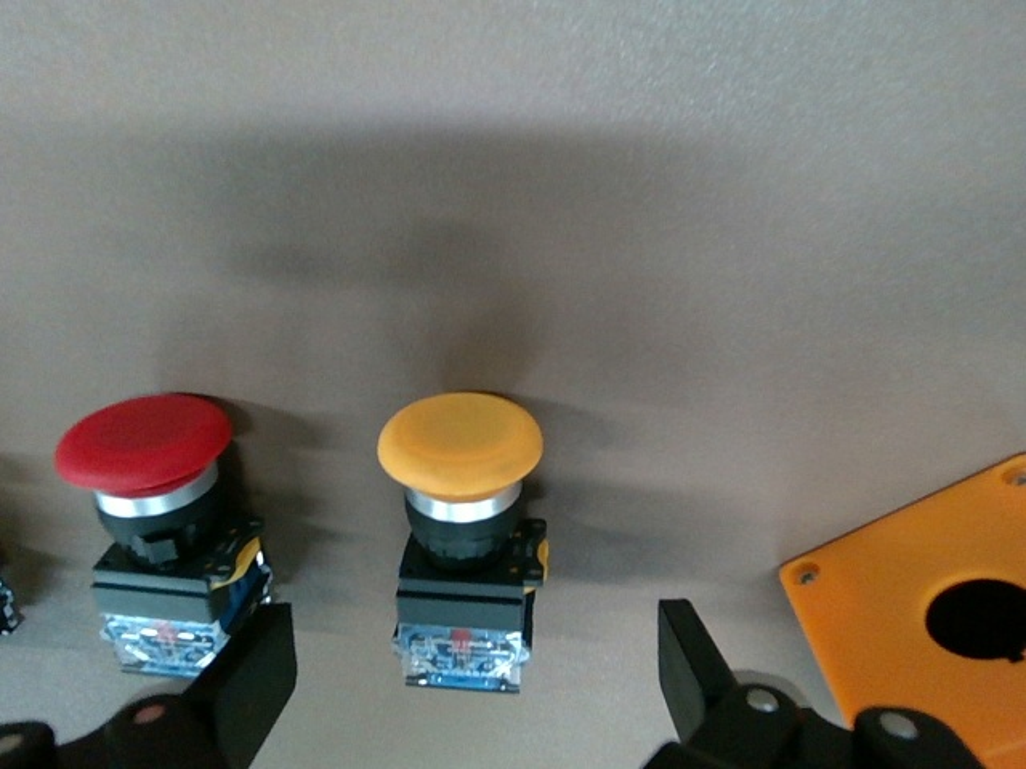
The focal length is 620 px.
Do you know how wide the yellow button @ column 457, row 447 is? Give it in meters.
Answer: 0.037 meters or so.
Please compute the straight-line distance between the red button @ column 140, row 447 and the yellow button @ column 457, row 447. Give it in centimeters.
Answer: Somewhere around 7.7 centimeters.
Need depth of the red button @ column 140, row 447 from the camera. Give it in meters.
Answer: Depth: 0.147 meters.
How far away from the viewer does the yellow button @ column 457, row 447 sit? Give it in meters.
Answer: The yellow button @ column 457, row 447 sits about 0.141 meters away.
